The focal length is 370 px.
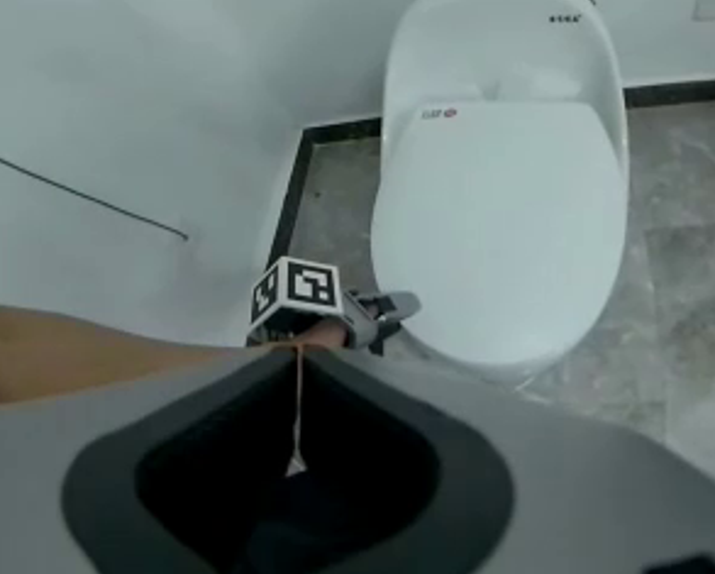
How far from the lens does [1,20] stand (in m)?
0.31

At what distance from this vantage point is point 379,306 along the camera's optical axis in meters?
0.42

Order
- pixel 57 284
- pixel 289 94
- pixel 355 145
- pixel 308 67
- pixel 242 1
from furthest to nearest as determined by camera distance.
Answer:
1. pixel 355 145
2. pixel 289 94
3. pixel 308 67
4. pixel 242 1
5. pixel 57 284

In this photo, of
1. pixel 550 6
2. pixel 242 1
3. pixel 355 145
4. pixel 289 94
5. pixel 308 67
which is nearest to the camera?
pixel 550 6

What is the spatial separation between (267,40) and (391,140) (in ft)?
1.83

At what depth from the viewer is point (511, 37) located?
1.635ft

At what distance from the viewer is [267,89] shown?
100.9 cm

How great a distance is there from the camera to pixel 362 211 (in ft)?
3.69

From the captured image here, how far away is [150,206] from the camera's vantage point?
0.69 meters

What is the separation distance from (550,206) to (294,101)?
2.950 ft

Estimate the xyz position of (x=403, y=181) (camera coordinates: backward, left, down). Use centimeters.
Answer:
(-60.0, -8.0, -17.1)

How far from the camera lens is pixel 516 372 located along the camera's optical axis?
0.52 m

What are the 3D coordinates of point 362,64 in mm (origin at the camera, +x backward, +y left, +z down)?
(-910, -30, -615)

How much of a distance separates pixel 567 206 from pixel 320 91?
2.740ft

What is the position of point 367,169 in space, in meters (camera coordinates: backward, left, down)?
(-1.166, -0.038, -0.376)

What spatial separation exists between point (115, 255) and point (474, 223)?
0.65 meters

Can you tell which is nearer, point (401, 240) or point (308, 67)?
point (401, 240)

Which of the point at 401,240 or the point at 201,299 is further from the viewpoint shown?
the point at 201,299

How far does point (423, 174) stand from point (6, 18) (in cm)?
76.0

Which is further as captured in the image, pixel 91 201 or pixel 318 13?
pixel 318 13

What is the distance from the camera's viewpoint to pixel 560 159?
1.687ft

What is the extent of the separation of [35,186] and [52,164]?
50 mm

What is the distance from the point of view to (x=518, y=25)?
476 millimetres
